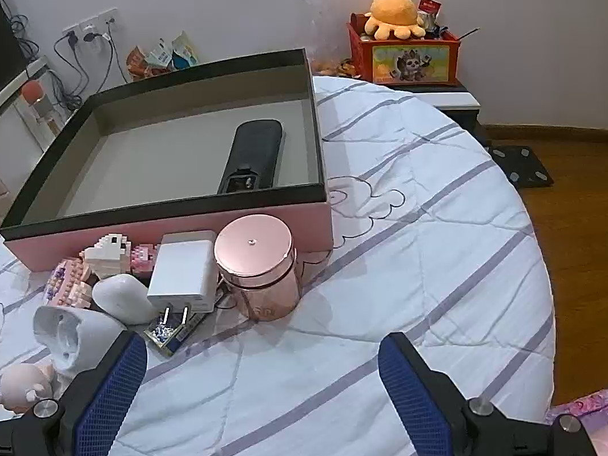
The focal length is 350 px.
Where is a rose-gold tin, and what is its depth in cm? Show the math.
Location: (256, 248)
Opposite edges: (245, 216), (273, 319)
Apparent span = √((273 − 245)² + (319 − 216)²) = 107 px
Physical span ≈ 6.1 cm
Distance = focal length × physical span / apparent span = 350 × 6.1 / 107 = 20.0 cm
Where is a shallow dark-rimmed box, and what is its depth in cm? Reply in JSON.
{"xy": [135, 163], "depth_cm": 33.9}
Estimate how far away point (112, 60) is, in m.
1.05
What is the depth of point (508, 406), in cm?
13.7
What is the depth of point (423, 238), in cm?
21.7
